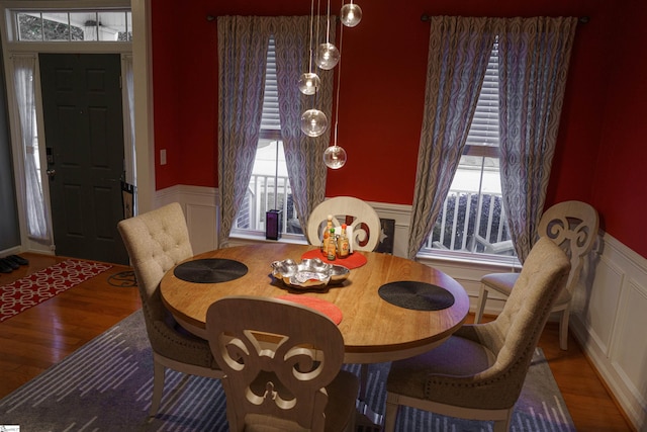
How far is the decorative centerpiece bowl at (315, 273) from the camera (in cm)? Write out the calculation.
Endpoints: (270, 273), (350, 272)
True size ~ 38.6 cm
Apparent size = sqrt((350 - 270)**2 + (273 - 272)**2) = 80 px
Focal length ~ 460 px
Distance = focal length * true size / apparent size = 460 * 38.6 / 80 = 221.9 cm
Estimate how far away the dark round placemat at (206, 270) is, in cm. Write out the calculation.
Endpoints: (173, 270), (248, 270)
True size ~ 37.3 cm
Apparent size = 248 - 173 = 75 px
Distance = focal length * true size / apparent size = 460 * 37.3 / 75 = 228.8 cm
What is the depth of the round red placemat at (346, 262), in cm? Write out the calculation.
Endpoints: (301, 257), (367, 261)
True size ~ 37.3 cm
Apparent size = sqrt((367 - 301)**2 + (261 - 257)**2) = 66 px
Distance = focal length * true size / apparent size = 460 * 37.3 / 66 = 260.0 cm
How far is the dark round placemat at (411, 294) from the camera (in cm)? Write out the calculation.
Endpoints: (377, 291), (454, 300)
True size ~ 35.2 cm
Apparent size = sqrt((454 - 377)**2 + (300 - 291)**2) = 78 px
Distance = focal length * true size / apparent size = 460 * 35.2 / 78 = 207.6 cm
